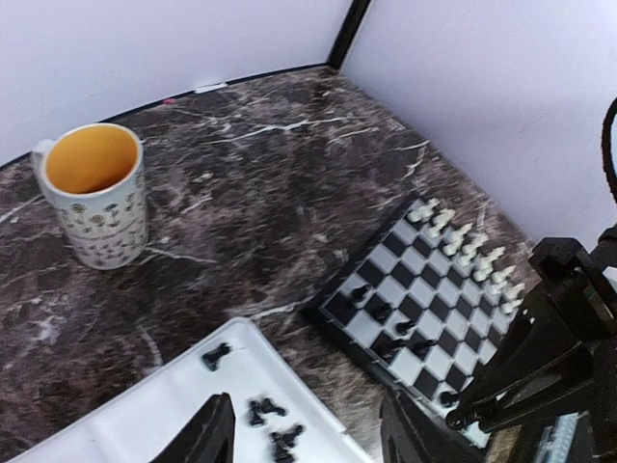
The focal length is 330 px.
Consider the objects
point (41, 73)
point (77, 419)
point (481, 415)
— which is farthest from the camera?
point (41, 73)

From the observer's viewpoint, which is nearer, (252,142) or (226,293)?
(226,293)

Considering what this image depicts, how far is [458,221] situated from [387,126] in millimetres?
237

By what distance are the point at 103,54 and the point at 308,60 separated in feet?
1.592

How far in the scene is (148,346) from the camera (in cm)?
27.1

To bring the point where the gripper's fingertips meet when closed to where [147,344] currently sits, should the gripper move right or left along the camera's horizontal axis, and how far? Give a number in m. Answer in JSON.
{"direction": "left", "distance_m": 0.143}

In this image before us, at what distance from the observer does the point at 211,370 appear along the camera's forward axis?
27.2cm

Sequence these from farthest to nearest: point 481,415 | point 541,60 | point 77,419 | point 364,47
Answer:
point 364,47
point 541,60
point 77,419
point 481,415

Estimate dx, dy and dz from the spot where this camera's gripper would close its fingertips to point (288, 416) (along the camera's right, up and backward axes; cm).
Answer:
(-1.3, -11.2, -17.6)

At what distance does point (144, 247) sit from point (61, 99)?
26.2 centimetres

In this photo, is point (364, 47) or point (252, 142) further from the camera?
point (364, 47)

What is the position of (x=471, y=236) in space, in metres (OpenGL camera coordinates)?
(0.277, -0.007, -0.486)

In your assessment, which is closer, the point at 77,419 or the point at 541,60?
the point at 77,419

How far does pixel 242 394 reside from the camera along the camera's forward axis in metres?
0.269

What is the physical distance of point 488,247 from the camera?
19.82 inches

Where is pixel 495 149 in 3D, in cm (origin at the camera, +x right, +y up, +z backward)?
(41.8, 18.0, -61.2)

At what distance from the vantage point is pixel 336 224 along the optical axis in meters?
0.426

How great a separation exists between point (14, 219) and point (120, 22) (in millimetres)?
287

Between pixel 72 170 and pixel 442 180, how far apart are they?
1.875 feet

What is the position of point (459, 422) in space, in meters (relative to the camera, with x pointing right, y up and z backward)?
(0.092, -0.109, -0.155)

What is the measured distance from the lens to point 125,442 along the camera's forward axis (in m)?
0.212

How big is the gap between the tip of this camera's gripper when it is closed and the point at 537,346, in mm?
114

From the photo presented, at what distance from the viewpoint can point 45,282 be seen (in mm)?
265

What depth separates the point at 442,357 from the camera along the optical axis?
33.4 centimetres

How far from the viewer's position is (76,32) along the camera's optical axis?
0.982ft

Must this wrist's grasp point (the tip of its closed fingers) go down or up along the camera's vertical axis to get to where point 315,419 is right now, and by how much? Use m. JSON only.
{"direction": "down", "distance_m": 0.111}

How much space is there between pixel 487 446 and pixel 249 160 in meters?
0.473
